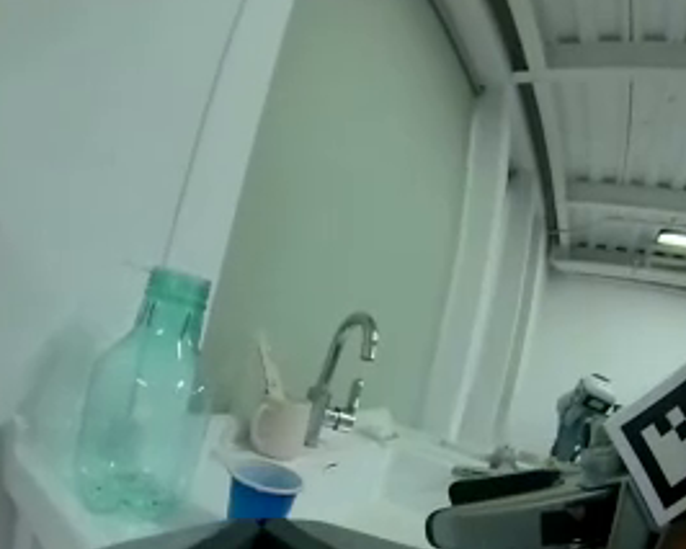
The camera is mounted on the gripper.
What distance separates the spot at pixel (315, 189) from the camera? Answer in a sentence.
It's roughly 37.3 inches from the lens.
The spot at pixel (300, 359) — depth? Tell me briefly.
36.6 inches from the camera.
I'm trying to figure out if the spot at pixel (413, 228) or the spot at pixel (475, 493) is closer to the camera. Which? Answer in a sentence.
The spot at pixel (475, 493) is the nearer one.
